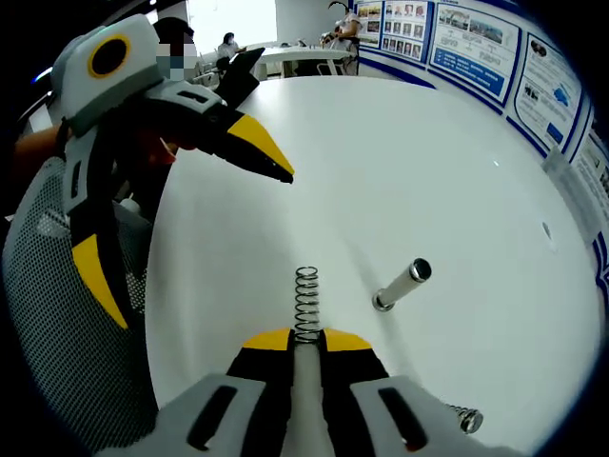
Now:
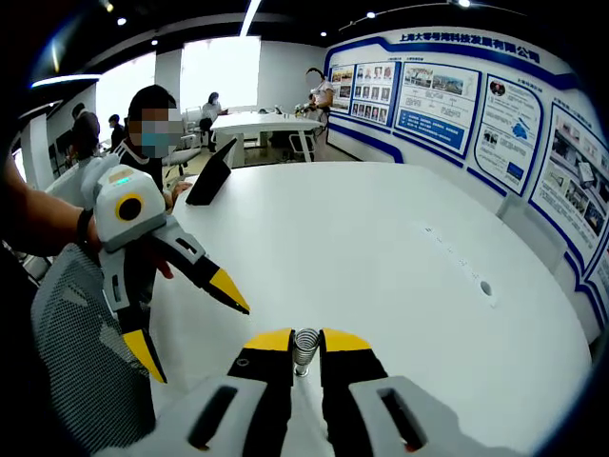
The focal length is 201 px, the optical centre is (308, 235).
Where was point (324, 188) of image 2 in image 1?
[371, 97]
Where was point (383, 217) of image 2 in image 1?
[441, 131]
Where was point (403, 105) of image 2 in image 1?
[439, 43]
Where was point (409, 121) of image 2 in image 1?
[445, 60]
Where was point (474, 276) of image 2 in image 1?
[534, 215]
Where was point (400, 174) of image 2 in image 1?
[446, 100]
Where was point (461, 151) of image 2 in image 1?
[500, 99]
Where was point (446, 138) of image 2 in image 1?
[485, 82]
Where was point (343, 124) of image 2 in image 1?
[374, 58]
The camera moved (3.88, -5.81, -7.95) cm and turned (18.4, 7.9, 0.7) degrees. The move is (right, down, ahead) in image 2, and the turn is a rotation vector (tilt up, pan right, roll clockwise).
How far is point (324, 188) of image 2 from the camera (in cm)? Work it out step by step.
Same point in image 1: (371, 97)
Lens distortion: too large to triangulate
Depth ≈ 55.6 cm
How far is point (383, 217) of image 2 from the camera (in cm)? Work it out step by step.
Same point in image 1: (441, 131)
Lens distortion: too large to triangulate
Depth ≈ 46.5 cm
